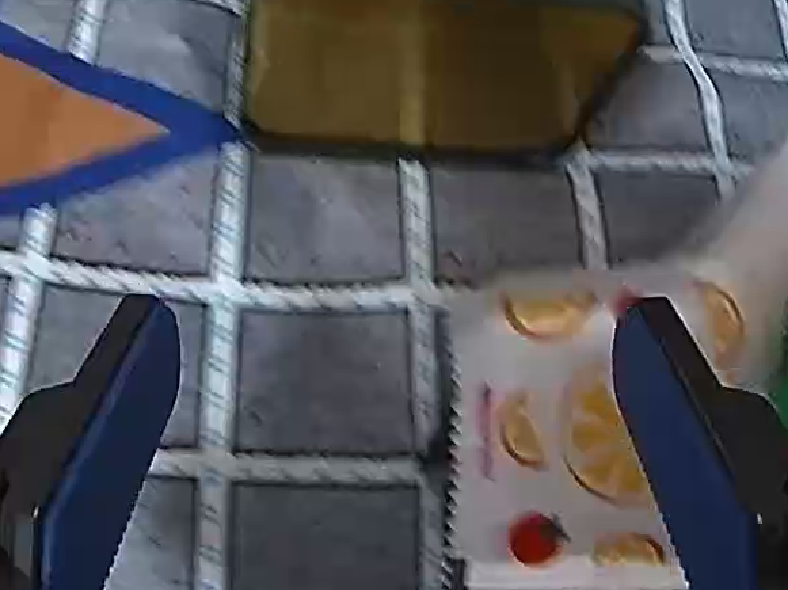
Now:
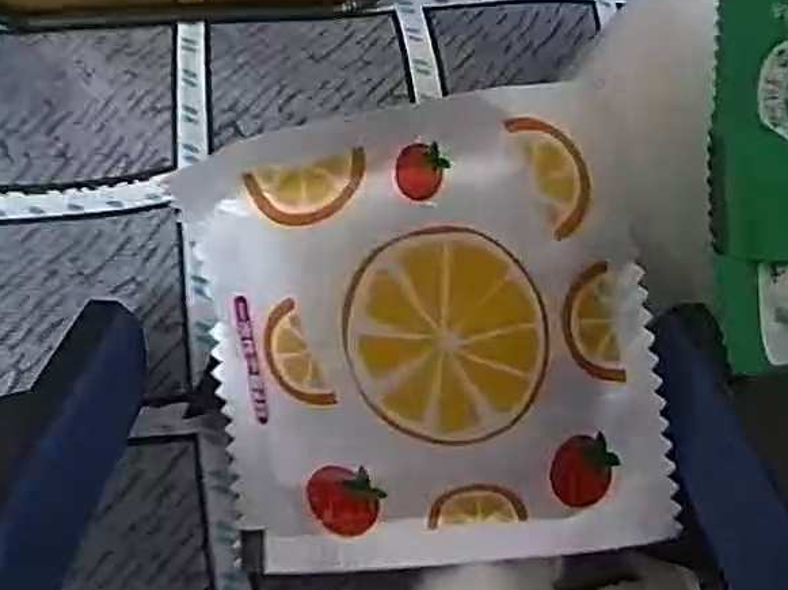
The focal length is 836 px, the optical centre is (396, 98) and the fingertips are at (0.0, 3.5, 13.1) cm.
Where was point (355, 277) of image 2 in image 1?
[576, 380]
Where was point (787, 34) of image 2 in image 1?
out of view
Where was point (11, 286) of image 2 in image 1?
[271, 360]
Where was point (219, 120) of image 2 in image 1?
[441, 247]
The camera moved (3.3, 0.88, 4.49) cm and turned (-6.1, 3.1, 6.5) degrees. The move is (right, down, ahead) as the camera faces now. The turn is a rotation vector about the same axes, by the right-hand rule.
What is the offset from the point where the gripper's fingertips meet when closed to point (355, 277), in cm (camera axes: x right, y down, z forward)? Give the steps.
In image 1: (576, 380)
Lens distortion: significant, but it mostly cancels in the depth
Corrected for the turn = (576, 380) rotated by (6.1, -3.1, -6.5) degrees = (549, 263)
Parallax in x = 549 - 355 = 194 px
Pixels from centre = 549 - 396 = 153 px
Depth = (focal length * move right - pixels from centre * move ahead) / parallax = (836 * 3.3 - 153 * 4.49) / 194 = (2758.8 - 686.97) / 194 = 2071.83 / 194 = 10.7 cm
Right of the camera = (x - centre x) * depth / focal length = (355 - 396) * 10.7 / 836 = -0.5 cm
Down from the camera = (y - centre y) * depth / focal length = (277 - 98) * 10.7 / 836 = 2.3 cm
Offset = (right, down, depth) - fingertips = (-0.5, 2.3, 10.7) - (0.0, 3.5, 13.1) = (-0.5, -1.2, -2.4) cm
If I closed now, would that point be between the fingertips? maybe
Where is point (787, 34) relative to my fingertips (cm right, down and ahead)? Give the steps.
In image 1: out of view, so can't triangulate
Estimated depth ≈ 11.2 cm
Right of the camera ≈ 5.7 cm
Down from the camera ≈ -0.9 cm
Offset = (right, down, depth) - fingertips = (5.7, -0.9, 11.2) - (0.0, 3.5, 13.1) = (5.7, -4.4, -1.9) cm
If I closed now, would that point be between the fingertips? no
